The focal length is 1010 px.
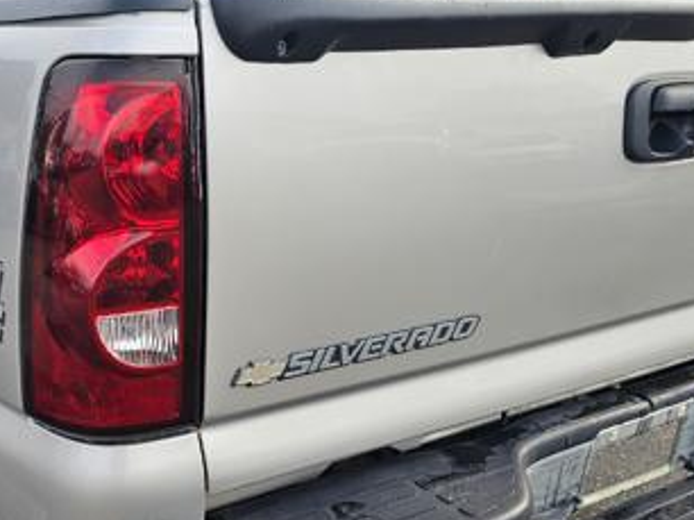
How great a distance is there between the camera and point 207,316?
1.35 meters

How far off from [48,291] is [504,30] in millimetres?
795

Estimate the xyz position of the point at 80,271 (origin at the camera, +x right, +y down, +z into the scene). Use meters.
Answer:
(-0.35, 0.01, 1.29)

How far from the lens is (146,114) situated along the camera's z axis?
50.4 inches

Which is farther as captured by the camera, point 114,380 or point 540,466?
point 540,466

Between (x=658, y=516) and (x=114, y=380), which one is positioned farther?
(x=658, y=516)

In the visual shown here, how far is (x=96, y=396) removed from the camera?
132 cm

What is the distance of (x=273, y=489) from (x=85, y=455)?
0.31 m

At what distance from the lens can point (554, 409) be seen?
1.89 meters

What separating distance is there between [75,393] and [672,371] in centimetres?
130

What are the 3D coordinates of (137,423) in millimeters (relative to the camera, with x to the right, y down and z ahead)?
(-286, 223, 1343)

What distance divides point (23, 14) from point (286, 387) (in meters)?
0.66

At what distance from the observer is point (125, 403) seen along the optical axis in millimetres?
1329

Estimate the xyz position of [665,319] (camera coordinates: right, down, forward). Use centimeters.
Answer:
(62, 12, 208)

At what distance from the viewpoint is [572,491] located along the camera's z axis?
183cm

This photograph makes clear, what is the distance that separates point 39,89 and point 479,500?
870mm

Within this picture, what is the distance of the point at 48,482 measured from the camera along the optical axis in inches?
52.3

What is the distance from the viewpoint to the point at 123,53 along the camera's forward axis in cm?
127

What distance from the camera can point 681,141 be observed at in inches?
75.2

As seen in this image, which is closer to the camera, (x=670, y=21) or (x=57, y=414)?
(x=57, y=414)

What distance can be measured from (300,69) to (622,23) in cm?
63
